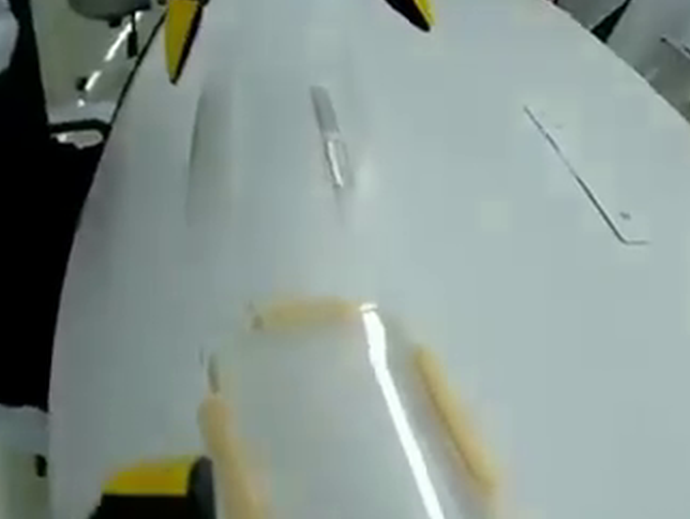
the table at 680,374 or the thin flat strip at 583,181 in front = table
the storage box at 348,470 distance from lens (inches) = 10.2
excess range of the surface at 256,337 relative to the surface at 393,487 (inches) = 2.3
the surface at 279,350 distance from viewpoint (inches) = 12.1
